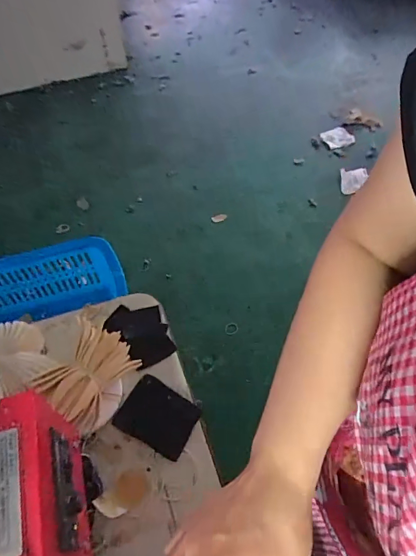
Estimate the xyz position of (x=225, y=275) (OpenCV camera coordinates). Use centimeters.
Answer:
(7.7, -1.1, 171.6)

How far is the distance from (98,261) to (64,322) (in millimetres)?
499

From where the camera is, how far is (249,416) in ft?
4.363

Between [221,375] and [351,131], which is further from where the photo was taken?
[351,131]

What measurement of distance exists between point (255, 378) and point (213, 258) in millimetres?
574

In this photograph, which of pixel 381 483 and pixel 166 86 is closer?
pixel 381 483

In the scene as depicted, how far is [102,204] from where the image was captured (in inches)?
76.83

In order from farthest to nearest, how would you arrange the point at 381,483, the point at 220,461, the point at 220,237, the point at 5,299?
the point at 220,237 > the point at 220,461 > the point at 5,299 > the point at 381,483

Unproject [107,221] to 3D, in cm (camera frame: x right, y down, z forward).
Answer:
(-47.8, -27.2, 190.7)

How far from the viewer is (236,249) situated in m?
1.737

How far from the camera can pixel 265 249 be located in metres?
1.770

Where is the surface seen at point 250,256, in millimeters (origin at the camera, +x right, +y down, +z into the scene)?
(185, -92, 1734)

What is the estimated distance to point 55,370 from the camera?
0.517 meters

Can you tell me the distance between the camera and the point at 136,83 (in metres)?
2.658

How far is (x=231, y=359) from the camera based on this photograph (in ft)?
4.497

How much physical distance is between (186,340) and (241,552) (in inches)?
49.08

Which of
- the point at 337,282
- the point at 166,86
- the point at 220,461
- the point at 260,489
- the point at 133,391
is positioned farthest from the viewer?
the point at 166,86

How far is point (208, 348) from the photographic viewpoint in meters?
1.487

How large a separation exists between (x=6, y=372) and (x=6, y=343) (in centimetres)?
4.0

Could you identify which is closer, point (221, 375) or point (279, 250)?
point (221, 375)

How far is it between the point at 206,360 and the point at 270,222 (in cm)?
74.0

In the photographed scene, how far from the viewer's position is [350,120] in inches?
86.67

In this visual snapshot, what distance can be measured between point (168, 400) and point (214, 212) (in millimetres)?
1392
